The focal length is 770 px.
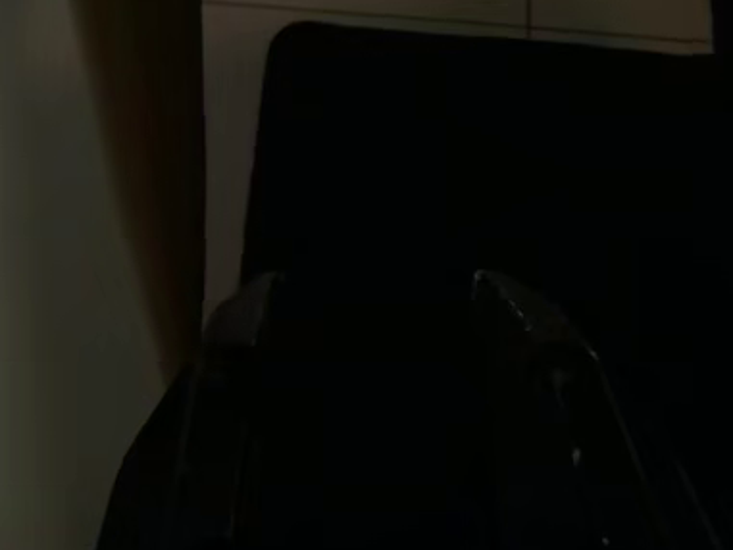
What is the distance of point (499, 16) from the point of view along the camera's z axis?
2.606 ft

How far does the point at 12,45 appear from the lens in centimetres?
76.8

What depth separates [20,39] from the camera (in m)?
0.770

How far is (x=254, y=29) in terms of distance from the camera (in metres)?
0.780

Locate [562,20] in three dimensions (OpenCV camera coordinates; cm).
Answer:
(20.6, -26.8, 79.6)

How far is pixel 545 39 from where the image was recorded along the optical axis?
0.792 metres

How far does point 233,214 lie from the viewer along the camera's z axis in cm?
72.9

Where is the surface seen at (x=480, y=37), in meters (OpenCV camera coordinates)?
(0.118, -0.247, 0.784)

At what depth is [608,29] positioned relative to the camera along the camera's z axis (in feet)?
2.616

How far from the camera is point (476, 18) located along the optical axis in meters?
0.793

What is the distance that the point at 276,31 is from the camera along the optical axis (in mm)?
782
